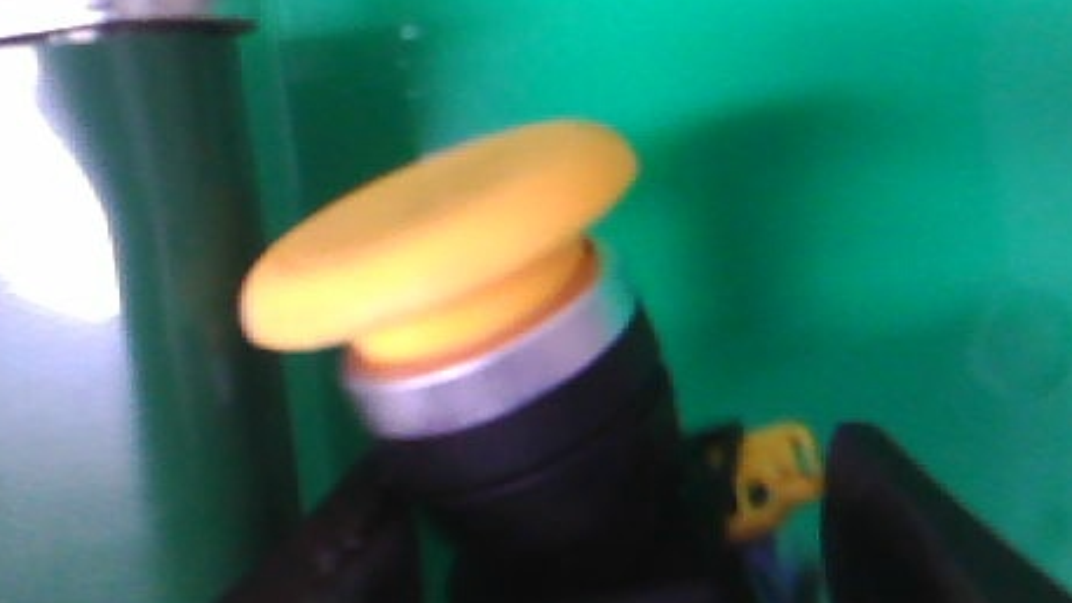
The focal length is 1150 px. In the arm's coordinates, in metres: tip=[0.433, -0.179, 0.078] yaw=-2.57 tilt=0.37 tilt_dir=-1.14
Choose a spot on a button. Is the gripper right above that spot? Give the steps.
Button: at (477, 313)
Spot straight below the gripper: (638, 529)
Offset right in the image ≈ -0.015 m
Offset up in the image ≈ 0.024 m
Image right, in the arm's axes = (cos(yaw), sin(yaw)) = (cos(-2.57), sin(-2.57)) = (-0.841, -0.541)
Image up, in the arm's axes = (-sin(yaw), cos(yaw)) = (0.541, -0.841)
Move = offset right × image right + offset up × image up = -0.015 × (-0.841, -0.541) + 0.024 × (0.541, -0.841) = (0.026, -0.012) m
Target = tip + move = (0.433, -0.179) + (0.026, -0.012) = (0.459, -0.191) m
Distance to move = √(0.026² + (-0.012)²) = 0.029 m
Lined up (within 0.02 m)? 0.029 ≥ 0.02, so no
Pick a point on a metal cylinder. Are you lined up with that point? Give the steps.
Metal cylinder: at (34, 313)
Spot straight below the gripper: (638, 529)
Offset right in the image ≈ -0.057 m
Offset up in the image ≈ 0.024 m
Image right, in the arm's axes = (cos(yaw), sin(yaw)) = (cos(-2.57), sin(-2.57)) = (-0.841, -0.541)
Image up, in the arm's axes = (-sin(yaw), cos(yaw)) = (0.541, -0.841)
Move = offset right × image right + offset up × image up = -0.057 × (-0.841, -0.541) + 0.024 × (0.541, -0.841) = (0.061, 0.011) m
Target = tip + move = (0.433, -0.179) + (0.061, 0.011) = (0.494, -0.168) m
Distance to move = √(0.061² + 0.011²) = 0.062 m
Lined up (within 0.02 m)? 0.062 ≥ 0.02, so no
